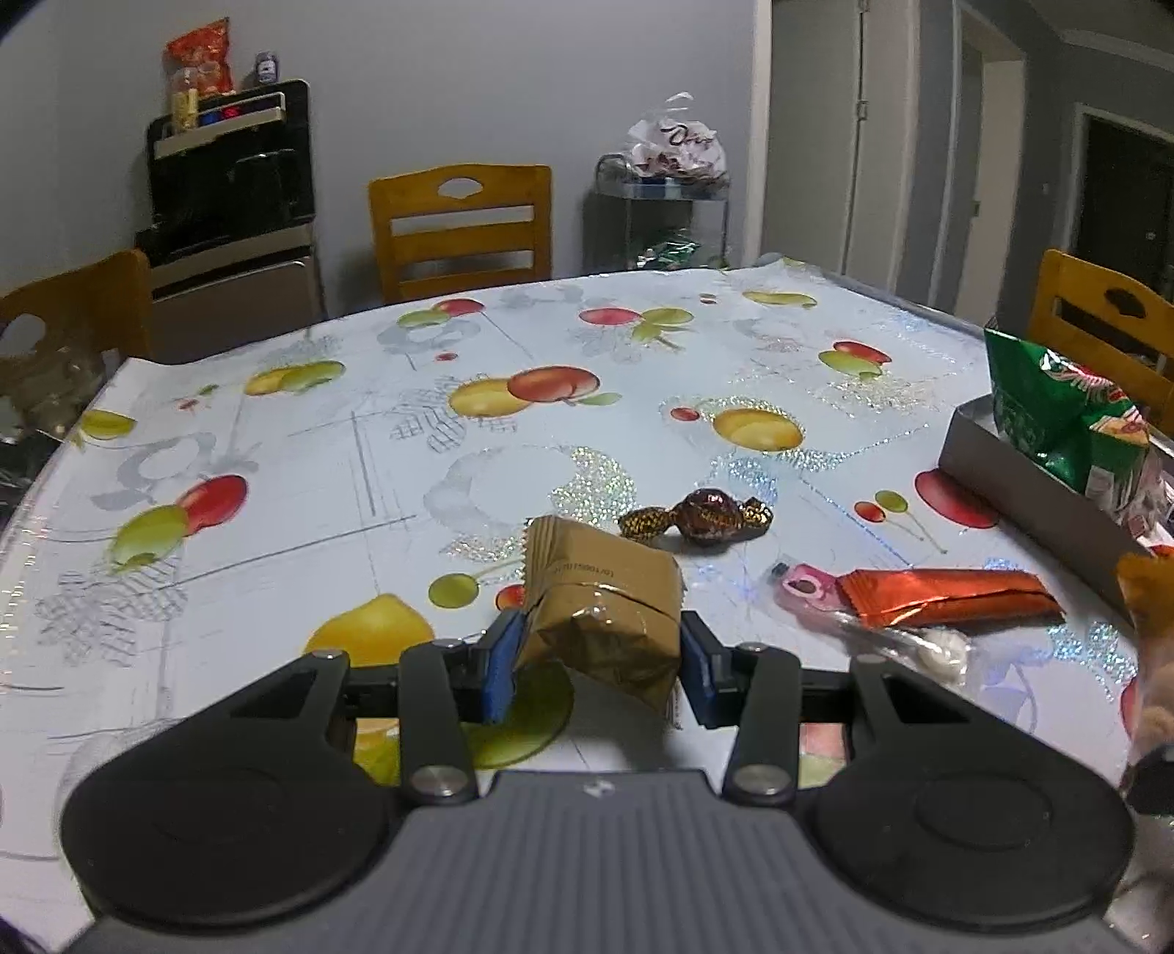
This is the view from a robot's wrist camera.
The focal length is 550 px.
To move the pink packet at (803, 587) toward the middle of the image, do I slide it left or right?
Left
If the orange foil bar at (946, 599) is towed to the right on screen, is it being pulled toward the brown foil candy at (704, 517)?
No
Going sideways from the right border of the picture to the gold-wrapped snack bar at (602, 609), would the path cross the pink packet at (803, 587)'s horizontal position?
Yes
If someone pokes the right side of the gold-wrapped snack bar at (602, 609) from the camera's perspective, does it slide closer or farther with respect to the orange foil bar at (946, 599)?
Farther
